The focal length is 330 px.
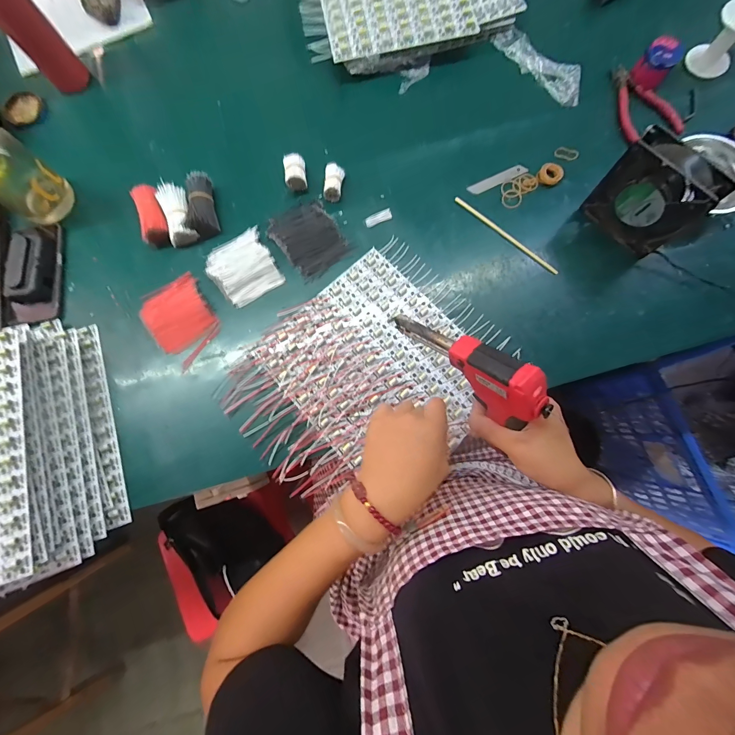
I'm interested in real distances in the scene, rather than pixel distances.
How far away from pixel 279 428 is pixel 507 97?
0.66 meters

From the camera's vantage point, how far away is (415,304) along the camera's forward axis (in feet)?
1.58

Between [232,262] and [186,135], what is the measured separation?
285mm

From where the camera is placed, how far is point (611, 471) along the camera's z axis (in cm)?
95.3

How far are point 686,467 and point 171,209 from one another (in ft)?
3.69

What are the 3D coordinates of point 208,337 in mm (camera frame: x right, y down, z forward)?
(-236, -45, 483)

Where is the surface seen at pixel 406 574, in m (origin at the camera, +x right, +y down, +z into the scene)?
(0.031, 0.166, 0.262)

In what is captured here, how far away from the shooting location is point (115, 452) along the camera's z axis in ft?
1.47

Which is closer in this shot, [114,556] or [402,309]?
[402,309]

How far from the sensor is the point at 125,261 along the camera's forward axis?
51.9 cm

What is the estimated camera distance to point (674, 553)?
225 millimetres

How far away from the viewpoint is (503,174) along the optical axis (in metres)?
0.52

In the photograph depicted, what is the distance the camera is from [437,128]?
0.57m

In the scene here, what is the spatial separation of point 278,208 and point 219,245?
111 millimetres

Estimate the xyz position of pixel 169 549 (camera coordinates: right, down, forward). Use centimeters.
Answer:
(-42.9, 39.5, 70.9)

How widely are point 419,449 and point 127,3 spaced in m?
0.94

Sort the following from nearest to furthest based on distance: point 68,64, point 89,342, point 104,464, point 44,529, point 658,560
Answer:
point 658,560, point 44,529, point 104,464, point 89,342, point 68,64

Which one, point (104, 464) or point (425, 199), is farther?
point (425, 199)

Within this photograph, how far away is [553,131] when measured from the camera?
0.55 metres

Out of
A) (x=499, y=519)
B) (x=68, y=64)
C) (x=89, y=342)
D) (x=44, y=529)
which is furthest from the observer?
(x=68, y=64)

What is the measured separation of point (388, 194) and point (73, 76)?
0.58m

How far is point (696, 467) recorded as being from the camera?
68.2 cm
